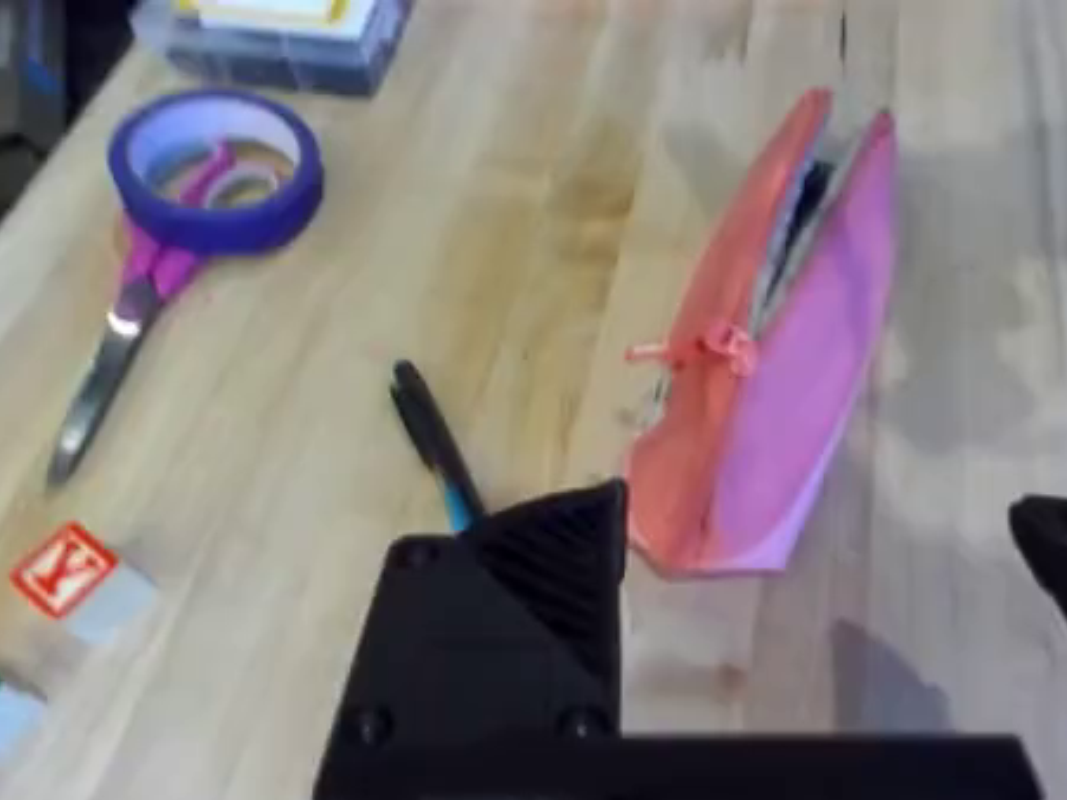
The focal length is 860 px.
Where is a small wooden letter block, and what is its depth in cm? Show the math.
Location: (91, 592)
Endpoints: (36, 549), (125, 619)
Apparent size = √((125 − 36)² + (619 − 549)²) = 113 px
Physical size ≈ 4.1 cm
Distance = focal length × physical size / apparent size = 860 × 4.1 / 113 = 31.2 cm
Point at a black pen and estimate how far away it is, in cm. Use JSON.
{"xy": [422, 415], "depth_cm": 38.5}
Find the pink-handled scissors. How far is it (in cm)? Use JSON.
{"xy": [157, 263], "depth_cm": 42.0}
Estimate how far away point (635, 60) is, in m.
0.523
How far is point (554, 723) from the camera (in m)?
0.109
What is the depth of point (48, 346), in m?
0.406
